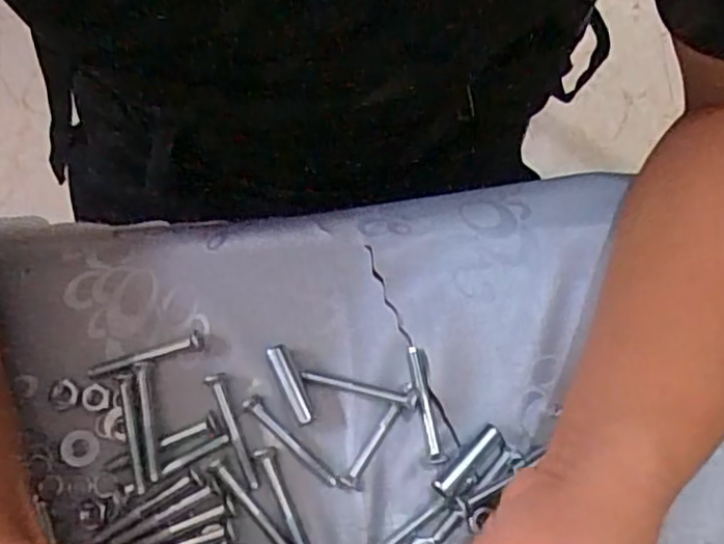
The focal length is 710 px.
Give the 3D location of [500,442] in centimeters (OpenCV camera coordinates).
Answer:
(6.4, 7.9, 32.9)

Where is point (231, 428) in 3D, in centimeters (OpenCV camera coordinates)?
(-6.1, 7.3, 33.2)

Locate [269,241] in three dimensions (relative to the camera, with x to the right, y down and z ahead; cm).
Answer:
(-4.8, -1.6, 36.4)

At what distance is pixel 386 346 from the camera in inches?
13.60

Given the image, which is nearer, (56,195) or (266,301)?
(266,301)

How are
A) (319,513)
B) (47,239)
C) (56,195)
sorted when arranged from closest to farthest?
(319,513) → (47,239) → (56,195)

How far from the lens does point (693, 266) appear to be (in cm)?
28.8

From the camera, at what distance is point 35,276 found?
0.360m

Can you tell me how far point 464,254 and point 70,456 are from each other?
0.698ft

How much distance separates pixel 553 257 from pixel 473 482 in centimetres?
11.8

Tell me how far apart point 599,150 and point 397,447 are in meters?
0.999

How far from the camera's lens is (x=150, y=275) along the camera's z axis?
14.09 inches

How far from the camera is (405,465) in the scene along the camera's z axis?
1.091ft

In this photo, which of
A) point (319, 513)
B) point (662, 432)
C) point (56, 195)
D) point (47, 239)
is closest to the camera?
point (662, 432)

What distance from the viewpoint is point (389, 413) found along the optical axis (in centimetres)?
33.4

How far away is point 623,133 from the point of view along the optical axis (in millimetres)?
1206

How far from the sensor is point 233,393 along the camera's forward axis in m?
0.339

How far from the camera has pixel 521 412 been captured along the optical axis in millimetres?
339

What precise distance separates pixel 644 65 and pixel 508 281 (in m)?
1.012

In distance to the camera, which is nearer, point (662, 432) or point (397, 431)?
point (662, 432)

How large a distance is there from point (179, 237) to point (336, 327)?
0.313 ft

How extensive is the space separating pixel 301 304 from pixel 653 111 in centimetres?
103.4
